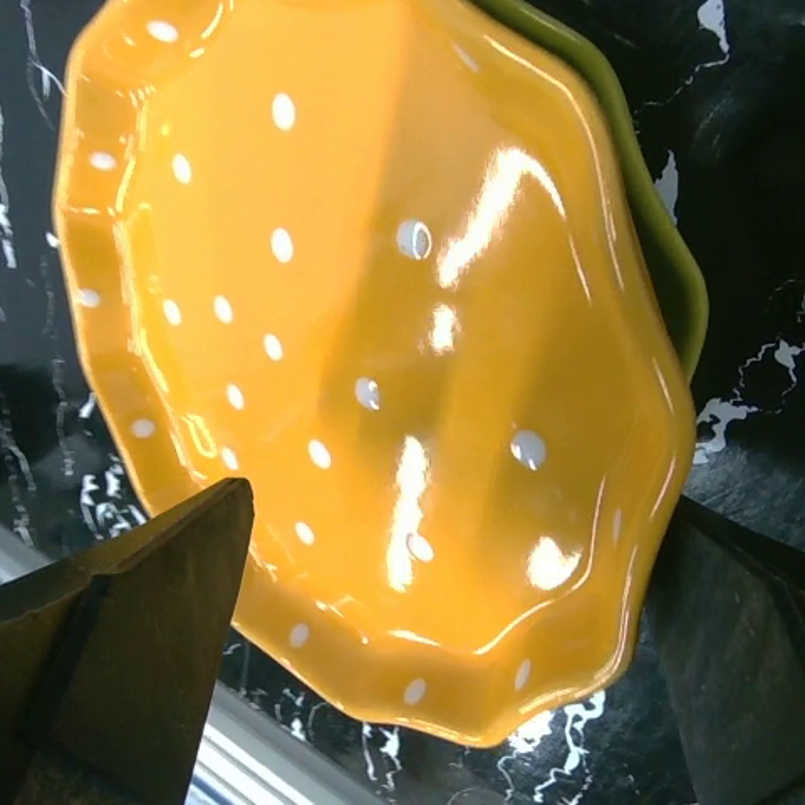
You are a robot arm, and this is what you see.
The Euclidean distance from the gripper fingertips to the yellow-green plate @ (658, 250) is three inches.
